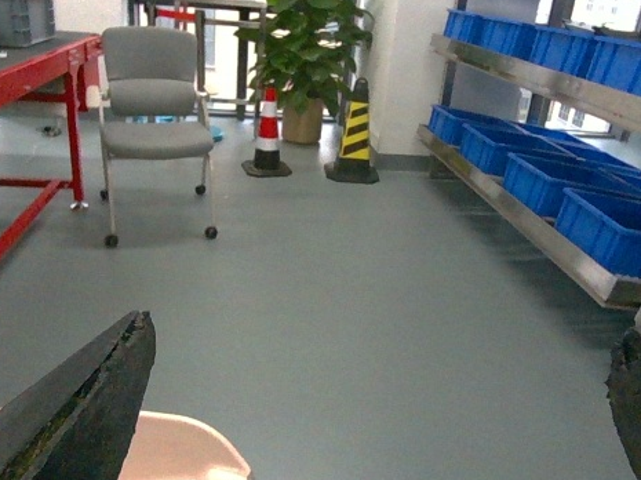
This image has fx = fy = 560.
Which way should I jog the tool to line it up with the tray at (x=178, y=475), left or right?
Left
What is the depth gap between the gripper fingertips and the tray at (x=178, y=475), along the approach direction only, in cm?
About 8.1 cm
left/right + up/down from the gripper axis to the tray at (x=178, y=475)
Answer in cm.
7.5 cm left; 16.7 cm down
